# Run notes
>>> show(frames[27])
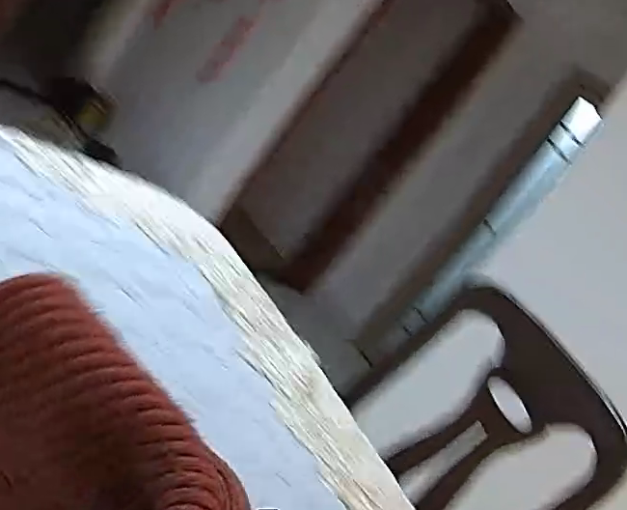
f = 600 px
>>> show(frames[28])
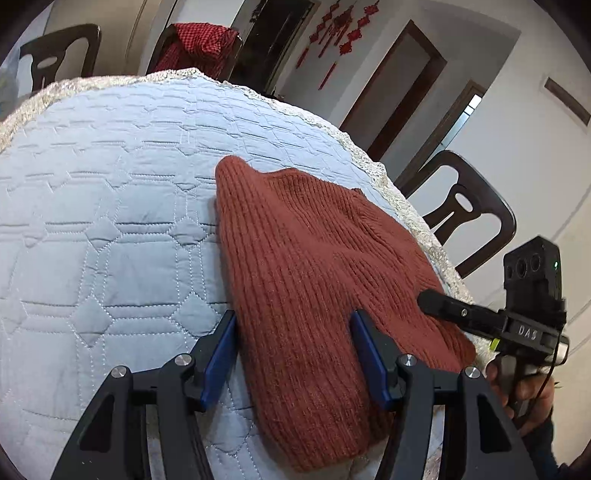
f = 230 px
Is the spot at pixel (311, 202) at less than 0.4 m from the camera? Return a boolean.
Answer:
True
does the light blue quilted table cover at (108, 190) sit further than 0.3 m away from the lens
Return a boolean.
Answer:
False
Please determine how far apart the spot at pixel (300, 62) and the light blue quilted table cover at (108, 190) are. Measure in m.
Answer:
Roughly 3.44 m in a straight line.
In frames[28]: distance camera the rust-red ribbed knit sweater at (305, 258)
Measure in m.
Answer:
Close to 0.13 m.
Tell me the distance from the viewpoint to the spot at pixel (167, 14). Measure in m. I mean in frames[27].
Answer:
It's roughly 3.10 m from the lens.
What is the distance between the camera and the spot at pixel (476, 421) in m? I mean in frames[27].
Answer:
Approximately 0.81 m.
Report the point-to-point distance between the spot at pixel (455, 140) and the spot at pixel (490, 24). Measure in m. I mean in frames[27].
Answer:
Somewhere around 0.70 m.
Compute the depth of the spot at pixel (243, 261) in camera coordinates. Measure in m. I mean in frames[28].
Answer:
The depth is 0.12 m.
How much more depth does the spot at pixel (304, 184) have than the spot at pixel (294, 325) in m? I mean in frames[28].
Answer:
It's 0.09 m farther away.
